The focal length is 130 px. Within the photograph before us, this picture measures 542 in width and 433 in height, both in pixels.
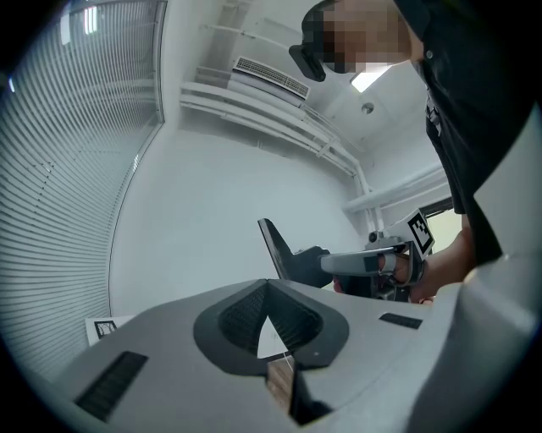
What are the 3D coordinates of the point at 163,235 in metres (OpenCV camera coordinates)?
(-0.947, 0.173, 0.941)

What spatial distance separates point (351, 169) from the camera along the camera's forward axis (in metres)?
2.179

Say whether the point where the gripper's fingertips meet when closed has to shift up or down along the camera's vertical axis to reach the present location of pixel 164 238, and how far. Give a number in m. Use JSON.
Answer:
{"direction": "down", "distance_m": 0.142}

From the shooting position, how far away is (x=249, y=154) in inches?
63.24

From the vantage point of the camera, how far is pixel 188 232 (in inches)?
41.54

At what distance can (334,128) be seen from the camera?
1820 mm

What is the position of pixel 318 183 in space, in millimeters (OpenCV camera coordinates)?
(818, -569, 2074)

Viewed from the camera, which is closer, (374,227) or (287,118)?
(287,118)

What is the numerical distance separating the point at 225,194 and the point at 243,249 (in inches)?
24.32

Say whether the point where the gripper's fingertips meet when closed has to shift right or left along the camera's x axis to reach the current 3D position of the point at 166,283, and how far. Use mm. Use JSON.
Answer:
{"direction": "left", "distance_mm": 895}

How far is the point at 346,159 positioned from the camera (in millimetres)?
2130

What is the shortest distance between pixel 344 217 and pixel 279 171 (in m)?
1.468

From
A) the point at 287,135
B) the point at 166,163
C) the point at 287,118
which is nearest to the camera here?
the point at 166,163

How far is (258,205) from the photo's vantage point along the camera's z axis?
1.455 meters

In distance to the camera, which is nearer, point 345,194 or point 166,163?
point 166,163

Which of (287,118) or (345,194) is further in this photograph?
(345,194)

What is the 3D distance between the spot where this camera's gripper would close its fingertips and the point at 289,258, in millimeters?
57

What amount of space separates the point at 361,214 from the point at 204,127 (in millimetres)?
3130

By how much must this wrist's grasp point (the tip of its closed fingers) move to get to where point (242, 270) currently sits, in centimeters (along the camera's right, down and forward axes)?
(-27.7, 47.7, 106.9)

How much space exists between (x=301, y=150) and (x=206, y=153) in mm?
1628

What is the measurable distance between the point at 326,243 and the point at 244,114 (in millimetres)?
2054

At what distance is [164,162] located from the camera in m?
1.085

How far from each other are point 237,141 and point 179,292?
1.859 meters

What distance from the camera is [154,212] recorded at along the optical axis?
94.2 cm

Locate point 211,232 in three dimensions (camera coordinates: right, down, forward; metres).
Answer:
(-0.561, 0.153, 1.150)

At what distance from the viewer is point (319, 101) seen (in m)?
1.619

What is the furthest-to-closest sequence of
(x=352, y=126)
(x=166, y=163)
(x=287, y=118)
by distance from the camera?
(x=352, y=126) → (x=287, y=118) → (x=166, y=163)
